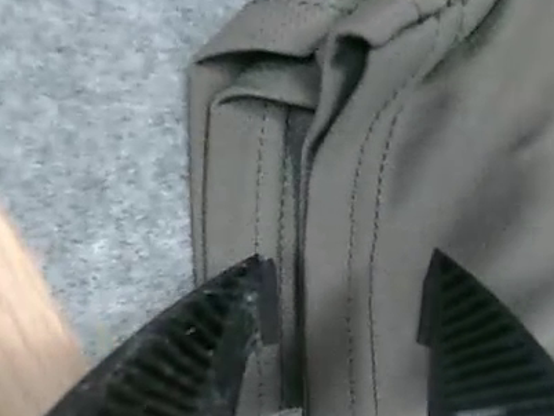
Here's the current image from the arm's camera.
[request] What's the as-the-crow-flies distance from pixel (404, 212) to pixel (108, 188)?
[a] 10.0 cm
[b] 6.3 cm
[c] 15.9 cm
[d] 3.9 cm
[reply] [b]
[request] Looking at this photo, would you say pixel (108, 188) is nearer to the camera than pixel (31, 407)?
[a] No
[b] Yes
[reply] [b]
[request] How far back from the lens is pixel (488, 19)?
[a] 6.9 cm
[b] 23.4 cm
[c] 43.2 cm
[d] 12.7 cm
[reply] [d]
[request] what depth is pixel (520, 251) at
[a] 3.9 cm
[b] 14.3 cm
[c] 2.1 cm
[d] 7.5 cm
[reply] [b]
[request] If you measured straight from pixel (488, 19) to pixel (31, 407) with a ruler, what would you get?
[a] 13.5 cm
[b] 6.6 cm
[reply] [a]
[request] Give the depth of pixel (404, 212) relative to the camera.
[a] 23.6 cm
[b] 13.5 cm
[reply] [b]
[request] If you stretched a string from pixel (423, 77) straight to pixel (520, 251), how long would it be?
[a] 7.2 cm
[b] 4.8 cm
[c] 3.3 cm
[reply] [b]
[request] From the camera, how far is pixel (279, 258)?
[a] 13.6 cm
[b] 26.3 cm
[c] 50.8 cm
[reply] [a]
